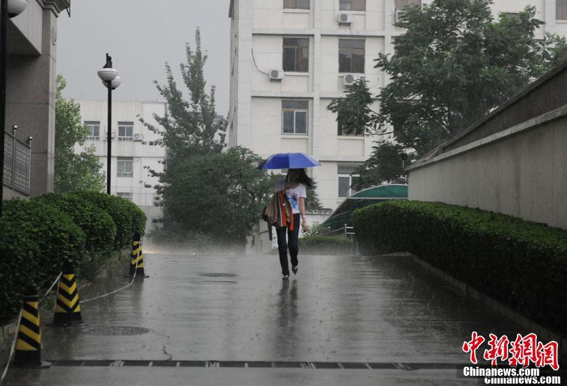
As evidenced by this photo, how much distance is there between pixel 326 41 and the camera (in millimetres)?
48125

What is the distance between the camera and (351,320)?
10391mm

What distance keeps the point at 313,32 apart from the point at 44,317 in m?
38.9

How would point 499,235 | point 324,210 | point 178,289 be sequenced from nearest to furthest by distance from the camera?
point 499,235
point 178,289
point 324,210

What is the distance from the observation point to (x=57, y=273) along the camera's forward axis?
10.7m

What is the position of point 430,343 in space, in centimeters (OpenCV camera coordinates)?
(146, 150, 900)

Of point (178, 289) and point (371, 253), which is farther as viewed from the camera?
point (371, 253)

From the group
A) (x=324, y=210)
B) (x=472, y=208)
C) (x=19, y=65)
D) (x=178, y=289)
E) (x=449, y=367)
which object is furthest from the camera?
(x=324, y=210)

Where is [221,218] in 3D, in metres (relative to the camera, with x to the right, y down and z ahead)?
(-2.89, 1.21, 42.19)

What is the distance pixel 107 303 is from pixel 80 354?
340 cm

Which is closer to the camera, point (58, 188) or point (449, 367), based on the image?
point (449, 367)

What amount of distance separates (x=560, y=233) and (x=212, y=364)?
442 cm

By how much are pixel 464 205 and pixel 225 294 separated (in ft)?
22.7

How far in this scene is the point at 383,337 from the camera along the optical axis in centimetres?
931

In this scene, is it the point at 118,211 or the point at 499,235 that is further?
the point at 118,211

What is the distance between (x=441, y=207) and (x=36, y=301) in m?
10.1

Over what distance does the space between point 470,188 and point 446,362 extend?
31.6 ft

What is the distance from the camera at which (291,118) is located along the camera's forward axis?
158ft

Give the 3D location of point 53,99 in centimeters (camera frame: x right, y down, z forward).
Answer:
(-585, -240, 2300)

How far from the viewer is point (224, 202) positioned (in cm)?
4175

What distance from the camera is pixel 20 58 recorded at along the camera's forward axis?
73.3 feet

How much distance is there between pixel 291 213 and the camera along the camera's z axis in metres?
14.4

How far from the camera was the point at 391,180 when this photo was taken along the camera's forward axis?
36.6m
